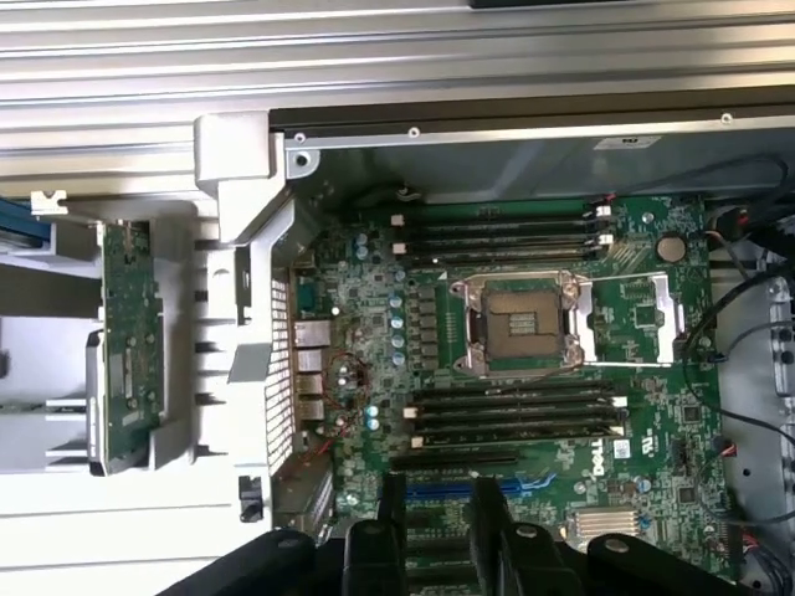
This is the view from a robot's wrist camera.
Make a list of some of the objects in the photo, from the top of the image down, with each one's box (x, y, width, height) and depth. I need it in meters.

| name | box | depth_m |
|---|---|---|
| green computer motherboard | [293, 196, 441, 399] | 0.355 |
| green circuit board card | [88, 224, 76, 252] | 0.315 |

